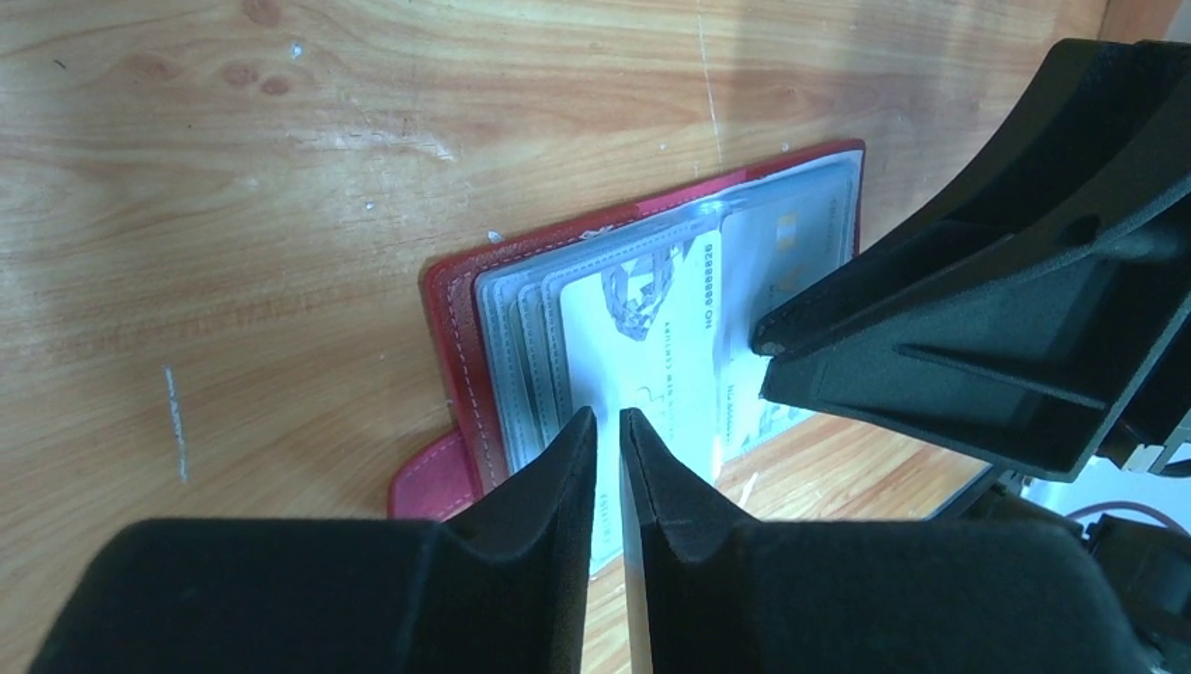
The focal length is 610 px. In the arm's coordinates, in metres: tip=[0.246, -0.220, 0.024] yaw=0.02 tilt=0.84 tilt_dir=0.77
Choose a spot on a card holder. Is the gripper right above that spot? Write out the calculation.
Card holder: at (457, 469)
Spot straight below the gripper: (559, 392)
Offset right in the picture: about -0.031 m
Offset up in the picture: about -0.012 m
Picture right, in the arm's axes = (cos(yaw), sin(yaw)) = (cos(0.02), sin(0.02)) = (1.000, 0.020)
Picture up, in the arm's axes = (-sin(yaw), cos(yaw)) = (-0.020, 1.000)
Move = offset right * picture right + offset up * picture up = -0.031 * (1.000, 0.020) + (-0.012) * (-0.020, 1.000) = (-0.031, -0.013) m
New position = tip + move = (0.246, -0.220) + (-0.031, -0.013) = (0.215, -0.233) m
Length of the move = sqrt((-0.031)^2 + (-0.013)^2) = 0.034 m
Lined up (within 0.02 m)? 0.034 >= 0.02, so no
